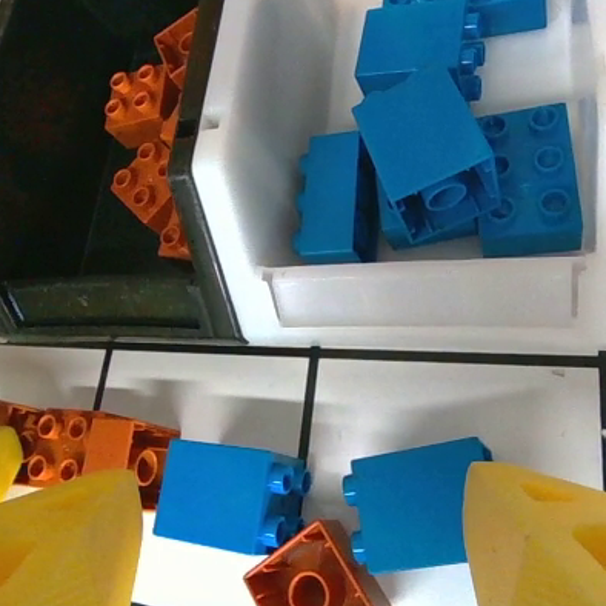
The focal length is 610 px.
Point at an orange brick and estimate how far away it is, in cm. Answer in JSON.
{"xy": [174, 42], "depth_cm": 29.8}
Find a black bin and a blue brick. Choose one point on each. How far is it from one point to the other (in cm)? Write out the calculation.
Black bin: pixel (59, 262), depth ≈ 28.2 cm
Blue brick: pixel (233, 499), depth ≈ 19.3 cm
Difference across the image ≈ 11.7 cm
Depth difference = 28.2 - 19.3 = 8.9 cm
Distance = sqrt(difference across the image^2 + depth difference^2) = sqrt(11.7^2 + 8.9^2) = 14.7 cm
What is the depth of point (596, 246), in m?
0.16
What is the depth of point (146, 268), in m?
0.28
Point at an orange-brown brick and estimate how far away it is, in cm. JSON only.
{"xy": [143, 96], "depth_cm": 28.6}
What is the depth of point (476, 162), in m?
0.17
